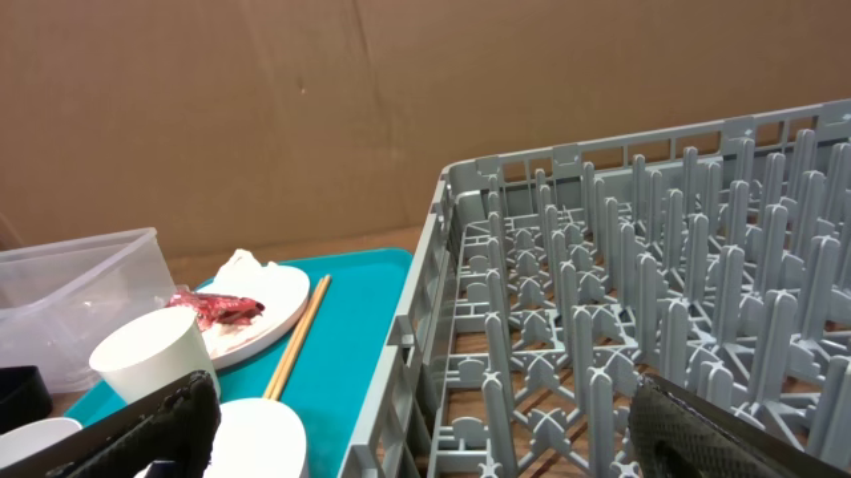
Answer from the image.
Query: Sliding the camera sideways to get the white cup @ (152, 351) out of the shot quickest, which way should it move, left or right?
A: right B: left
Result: A
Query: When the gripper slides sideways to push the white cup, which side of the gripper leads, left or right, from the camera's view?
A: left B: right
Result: A
